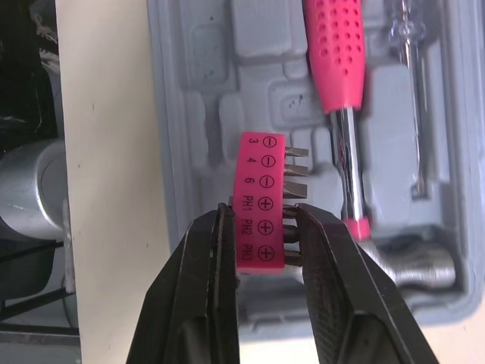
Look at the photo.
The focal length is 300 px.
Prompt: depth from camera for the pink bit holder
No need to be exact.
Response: Approximately 99 mm.

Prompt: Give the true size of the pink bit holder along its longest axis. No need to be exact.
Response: Approximately 48 mm.

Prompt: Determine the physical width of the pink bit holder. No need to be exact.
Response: Approximately 17 mm.

